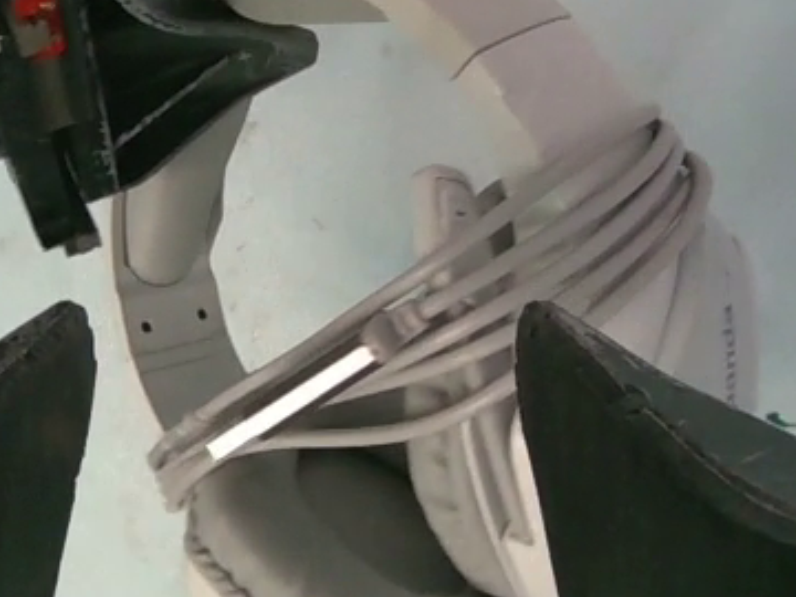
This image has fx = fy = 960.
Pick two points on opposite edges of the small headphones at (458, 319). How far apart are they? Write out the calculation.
True size: about 17.5 cm
Endpoints: (142, 382), (747, 263)
Size in the image = sqrt((747 - 142)^2 + (382 - 263)^2) = 617 px
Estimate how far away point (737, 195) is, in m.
0.336
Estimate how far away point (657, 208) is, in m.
0.195
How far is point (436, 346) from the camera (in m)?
0.197
